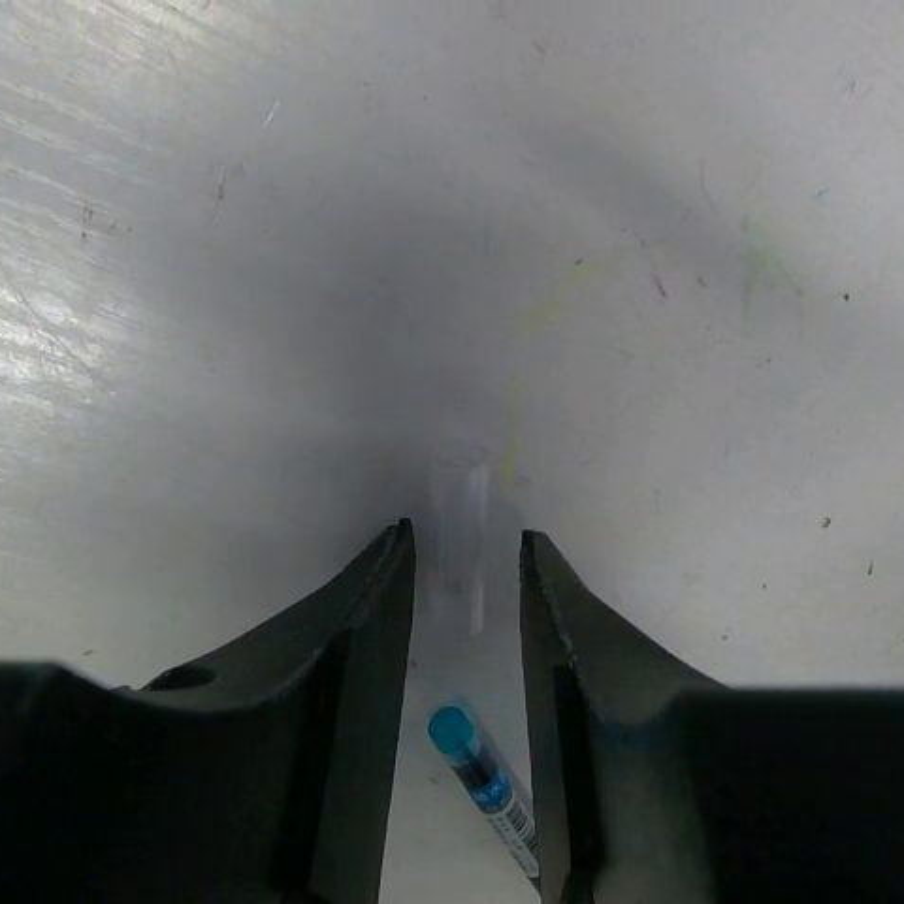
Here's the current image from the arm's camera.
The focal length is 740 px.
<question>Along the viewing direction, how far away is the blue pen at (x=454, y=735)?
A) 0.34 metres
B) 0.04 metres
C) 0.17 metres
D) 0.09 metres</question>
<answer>C) 0.17 metres</answer>
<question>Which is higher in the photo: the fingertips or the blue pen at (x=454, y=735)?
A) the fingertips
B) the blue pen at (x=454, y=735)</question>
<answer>A) the fingertips</answer>
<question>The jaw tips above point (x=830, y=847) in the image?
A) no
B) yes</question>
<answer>B) yes</answer>
